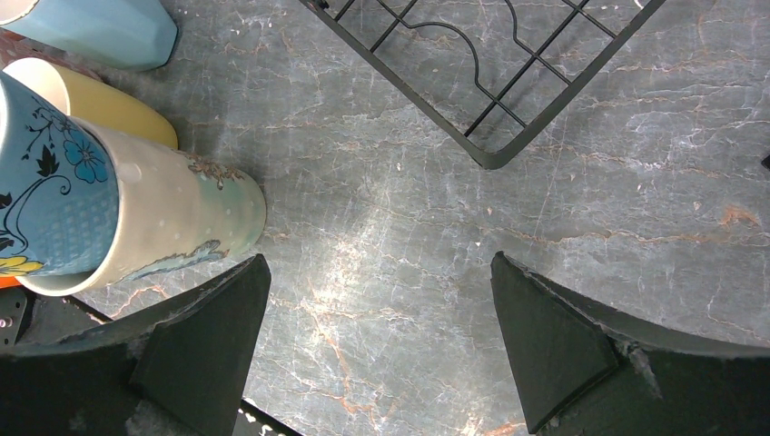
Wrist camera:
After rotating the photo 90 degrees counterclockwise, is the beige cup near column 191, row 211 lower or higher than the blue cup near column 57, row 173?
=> higher
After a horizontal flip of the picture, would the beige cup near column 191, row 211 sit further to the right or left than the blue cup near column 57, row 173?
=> left
